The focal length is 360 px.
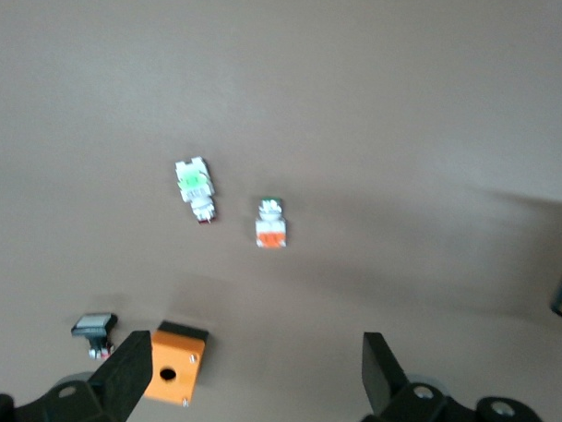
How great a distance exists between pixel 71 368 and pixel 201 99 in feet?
1.44

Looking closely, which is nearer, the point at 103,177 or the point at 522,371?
the point at 103,177

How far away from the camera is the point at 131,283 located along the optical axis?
503mm

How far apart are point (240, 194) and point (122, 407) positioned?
0.37 metres

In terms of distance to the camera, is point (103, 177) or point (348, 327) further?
point (348, 327)

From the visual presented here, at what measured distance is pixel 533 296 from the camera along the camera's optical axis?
0.51 metres

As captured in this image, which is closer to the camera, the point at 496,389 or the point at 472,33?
the point at 472,33

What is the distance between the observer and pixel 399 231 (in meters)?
0.49

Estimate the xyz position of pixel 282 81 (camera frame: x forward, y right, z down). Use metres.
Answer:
(0.461, 0.002, -0.166)

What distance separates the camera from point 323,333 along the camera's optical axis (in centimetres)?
51.8

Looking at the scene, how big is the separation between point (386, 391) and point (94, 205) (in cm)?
47.2

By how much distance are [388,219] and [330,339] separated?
19.3 cm

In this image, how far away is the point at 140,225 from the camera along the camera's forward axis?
48.9cm

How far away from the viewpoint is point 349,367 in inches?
20.75

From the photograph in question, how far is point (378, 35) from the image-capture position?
0.45m

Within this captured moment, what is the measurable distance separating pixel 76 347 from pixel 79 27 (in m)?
0.44

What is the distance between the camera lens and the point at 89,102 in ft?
1.52

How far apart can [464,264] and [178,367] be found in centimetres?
41.5

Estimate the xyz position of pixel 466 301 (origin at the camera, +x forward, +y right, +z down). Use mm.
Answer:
(512, 268, 131)

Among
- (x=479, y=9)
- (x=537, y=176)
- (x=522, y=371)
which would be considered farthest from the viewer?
(x=522, y=371)

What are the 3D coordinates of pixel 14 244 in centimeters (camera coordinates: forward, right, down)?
(49.1, -37.1, 4.6)

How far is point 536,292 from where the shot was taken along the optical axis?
51.1 cm

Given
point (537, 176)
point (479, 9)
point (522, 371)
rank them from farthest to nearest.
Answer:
point (522, 371) > point (537, 176) > point (479, 9)
